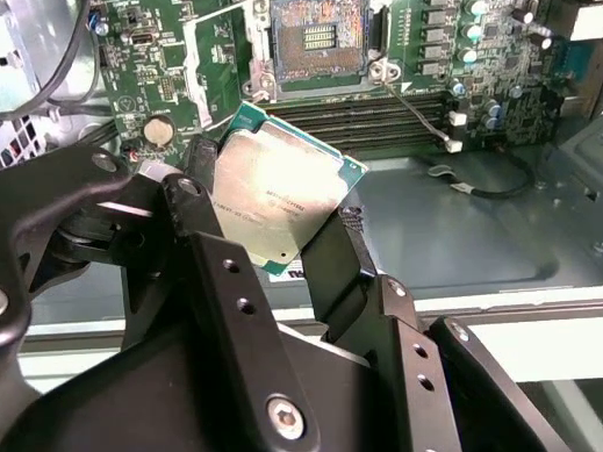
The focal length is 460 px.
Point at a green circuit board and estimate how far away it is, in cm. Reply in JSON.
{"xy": [307, 30], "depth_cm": 28.2}
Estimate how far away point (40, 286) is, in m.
0.097
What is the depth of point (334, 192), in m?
0.147
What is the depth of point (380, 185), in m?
0.318
